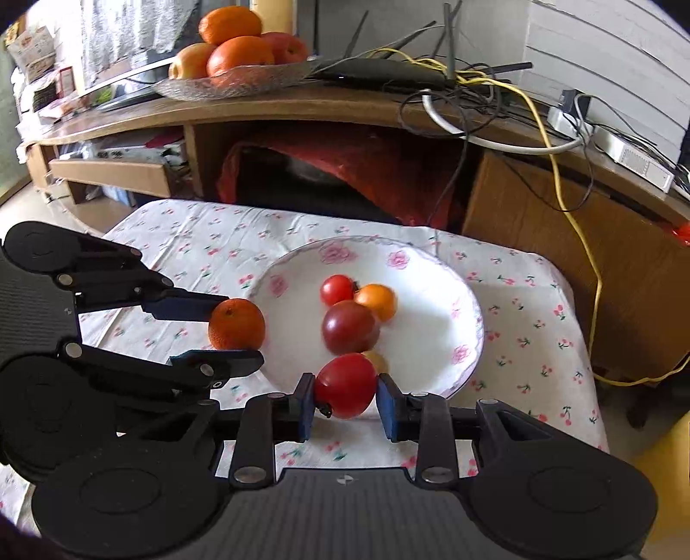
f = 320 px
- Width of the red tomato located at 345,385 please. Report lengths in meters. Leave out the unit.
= 0.026
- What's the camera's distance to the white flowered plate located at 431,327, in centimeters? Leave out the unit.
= 24.8
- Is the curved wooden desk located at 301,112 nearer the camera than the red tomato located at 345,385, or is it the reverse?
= red tomato
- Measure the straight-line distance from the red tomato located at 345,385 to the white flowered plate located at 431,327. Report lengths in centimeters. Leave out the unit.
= 13.4
